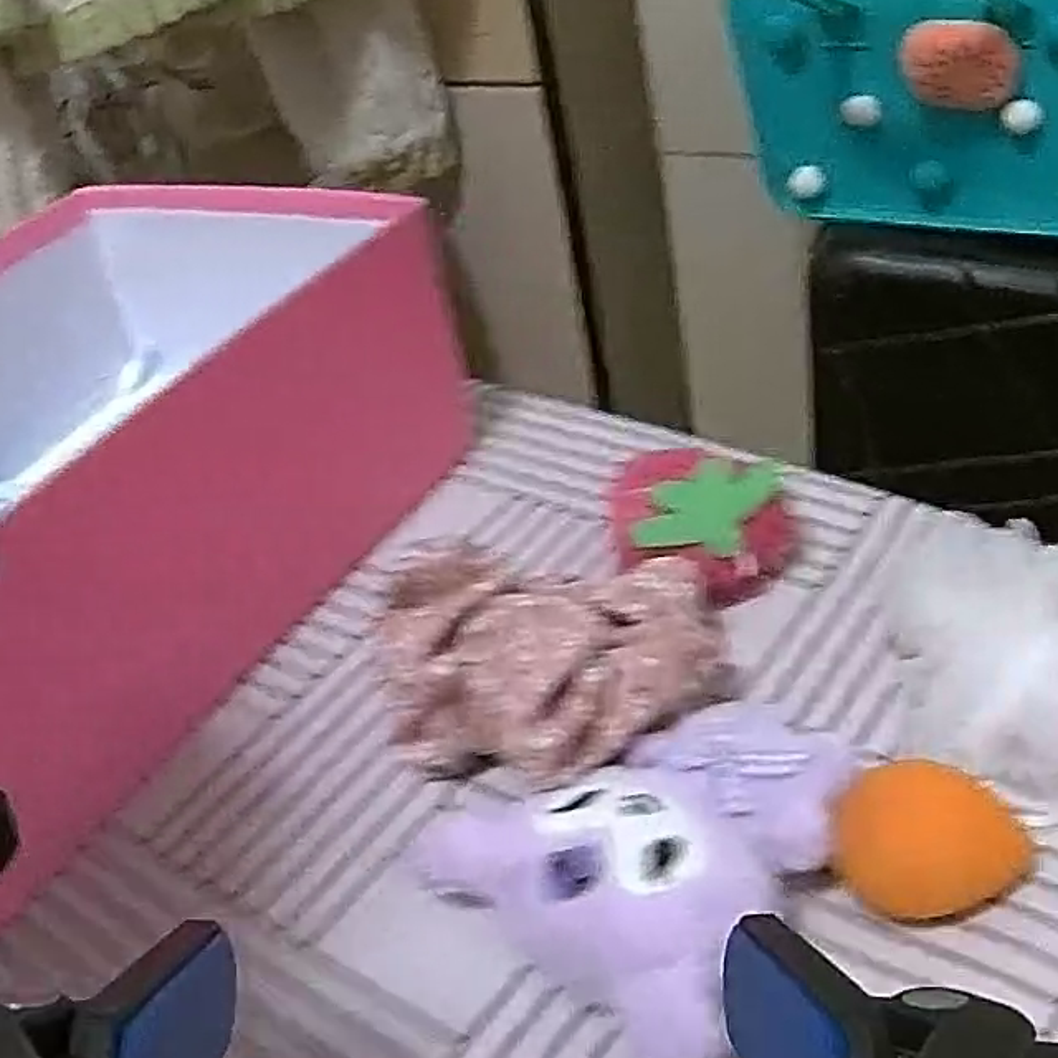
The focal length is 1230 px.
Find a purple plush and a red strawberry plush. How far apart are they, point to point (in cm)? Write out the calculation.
Purple plush: pixel (625, 876), depth ≈ 28.4 cm
Red strawberry plush: pixel (680, 503), depth ≈ 38.8 cm
Offset across the image ≈ 10.6 cm
Depth offset = 38.8 − 28.4 = 10.4 cm
Distance = √(offset across the image² + depth offset²) = √(10.6² + 10.4²) = 14.8 cm
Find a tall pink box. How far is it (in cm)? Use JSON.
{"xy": [204, 390], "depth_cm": 36.5}
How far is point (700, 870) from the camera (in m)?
0.281
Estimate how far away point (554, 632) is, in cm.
34.5
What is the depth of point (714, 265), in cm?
118.5
